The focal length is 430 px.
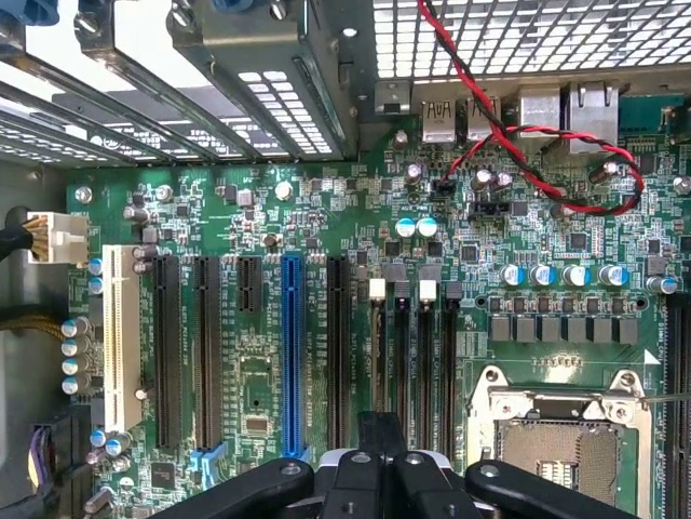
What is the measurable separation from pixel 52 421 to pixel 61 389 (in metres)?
0.02

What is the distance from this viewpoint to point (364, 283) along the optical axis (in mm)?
193

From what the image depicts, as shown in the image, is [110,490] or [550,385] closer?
[550,385]

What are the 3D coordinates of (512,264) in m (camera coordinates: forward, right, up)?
(0.185, 0.073, 0.000)

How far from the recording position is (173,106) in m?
0.12

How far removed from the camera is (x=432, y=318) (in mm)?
188

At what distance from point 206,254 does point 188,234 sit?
0.01 metres

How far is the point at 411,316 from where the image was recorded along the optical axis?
19.0cm

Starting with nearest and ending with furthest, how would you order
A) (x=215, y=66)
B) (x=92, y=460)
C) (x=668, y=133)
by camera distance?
1. (x=215, y=66)
2. (x=668, y=133)
3. (x=92, y=460)

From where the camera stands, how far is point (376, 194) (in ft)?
0.63

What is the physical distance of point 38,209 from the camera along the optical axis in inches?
7.86

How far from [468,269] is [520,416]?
0.223ft

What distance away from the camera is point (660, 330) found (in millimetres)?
179

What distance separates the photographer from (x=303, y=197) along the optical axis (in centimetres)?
19.6

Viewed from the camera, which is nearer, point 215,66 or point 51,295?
point 215,66

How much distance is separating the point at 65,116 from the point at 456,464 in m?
0.20

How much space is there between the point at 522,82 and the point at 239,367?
0.17m

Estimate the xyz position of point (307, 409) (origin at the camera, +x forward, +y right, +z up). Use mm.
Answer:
(198, -17, -67)

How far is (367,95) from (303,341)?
10.9 centimetres

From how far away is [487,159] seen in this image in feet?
0.61

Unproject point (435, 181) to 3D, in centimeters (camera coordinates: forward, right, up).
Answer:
(17.8, 3.8, 3.5)

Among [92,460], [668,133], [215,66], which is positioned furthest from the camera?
[92,460]

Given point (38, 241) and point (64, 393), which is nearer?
point (38, 241)
